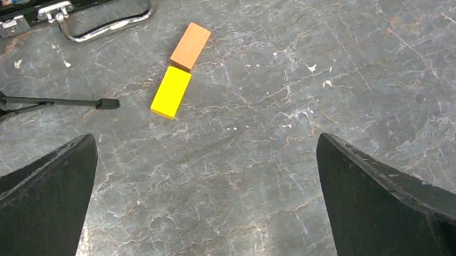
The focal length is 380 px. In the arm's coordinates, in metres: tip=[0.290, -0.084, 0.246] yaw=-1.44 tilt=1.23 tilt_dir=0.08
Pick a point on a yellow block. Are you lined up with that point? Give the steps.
Yellow block: pixel (175, 81)
Where the gripper would land, going straight down: (171, 197)
Offset right in the picture ≈ 0.001 m
Offset up in the picture ≈ 0.114 m
Picture right, in the arm's axes = (cos(yaw), sin(yaw)) = (cos(-1.44), sin(-1.44)) = (0.130, -0.991)
Picture up, in the arm's axes = (-sin(yaw), cos(yaw)) = (0.991, 0.130)
Move = offset right × picture right + offset up × picture up = 0.001 × (0.130, -0.991) + 0.114 × (0.991, 0.130) = (0.113, 0.014) m
New position = tip + move = (0.290, -0.084) + (0.113, 0.014) = (0.403, -0.070) m
Length of the move = √(0.113² + 0.014²) = 0.114 m
Lined up (within 0.02 m)? 0.114 ≥ 0.02, so no
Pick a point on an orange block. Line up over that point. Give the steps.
Orange block: pixel (185, 55)
Where the gripper would land, going straight down: (171, 197)
Offset right in the picture ≈ 0.010 m
Offset up in the picture ≈ 0.144 m
Picture right, in the arm's axes = (cos(yaw), sin(yaw)) = (cos(-1.44), sin(-1.44)) = (0.130, -0.991)
Picture up, in the arm's axes = (-sin(yaw), cos(yaw)) = (0.991, 0.130)
Move = offset right × picture right + offset up × picture up = 0.010 × (0.130, -0.991) + 0.144 × (0.991, 0.130) = (0.144, 0.009) m
New position = tip + move = (0.290, -0.084) + (0.144, 0.009) = (0.434, -0.075) m
Length of the move = √(0.144² + 0.009²) = 0.144 m
Lined up before the move (within 0.02 m)? 0.144 ≥ 0.02, so no
